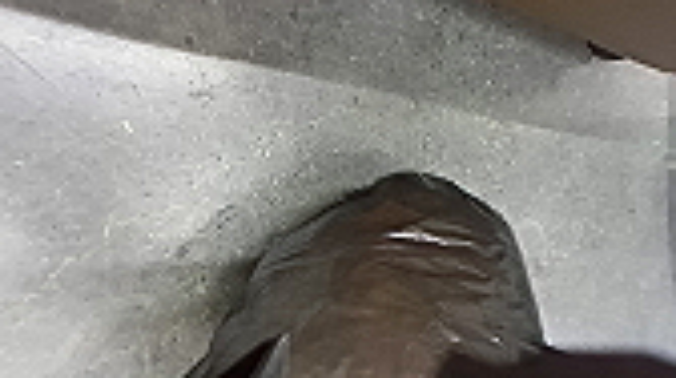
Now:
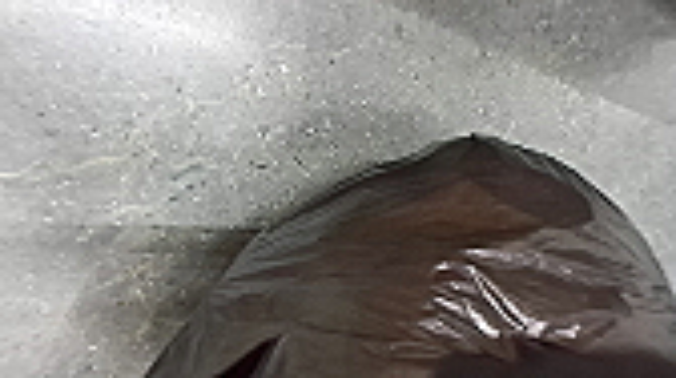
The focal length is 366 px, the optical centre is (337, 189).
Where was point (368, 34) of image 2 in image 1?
[334, 106]
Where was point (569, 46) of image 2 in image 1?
[484, 90]
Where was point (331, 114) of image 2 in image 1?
[315, 161]
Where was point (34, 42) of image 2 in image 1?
[136, 142]
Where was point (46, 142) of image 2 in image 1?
[145, 199]
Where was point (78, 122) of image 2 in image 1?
[162, 185]
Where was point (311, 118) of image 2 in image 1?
[302, 166]
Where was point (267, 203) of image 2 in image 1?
[278, 224]
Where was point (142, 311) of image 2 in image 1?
[203, 301]
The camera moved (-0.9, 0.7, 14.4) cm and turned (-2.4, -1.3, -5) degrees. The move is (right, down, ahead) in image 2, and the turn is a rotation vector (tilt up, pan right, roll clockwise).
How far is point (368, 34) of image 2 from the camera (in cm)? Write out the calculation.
In image 1: (334, 106)
Lens distortion: small
Corrected for the turn = (334, 106) rotated by (2.4, 1.3, 5) degrees = (350, 90)
Shift in y = 90 − 34 = 56 px
Pixels from centre = 90 − 189 = -99 px
Depth = (focal length × move down − pixels from centre × move ahead) / shift = (366 × 0.7 − (-99) × 14.4) / 56 = (256.2 − (-1425.6)) / 56 = 1681.8 / 56 = 30.0 cm
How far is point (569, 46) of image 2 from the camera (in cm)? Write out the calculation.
In image 1: (484, 90)
Lens distortion: small
Corrected for the turn = (484, 90) rotated by (2.4, 1.3, 5) degrees = (504, 86)
Shift in x = 504 − 569 = -65 px
Pixels from centre = 504 − 337 = 167 px
Depth = (focal length × move right − pixels from centre × move ahead) / shift = (366 × (-0.9) − 167 × 14.4) / (-65) = (-329.4 − 2404.8) / (-65) = -2734.2 / (-65) = 42.1 cm
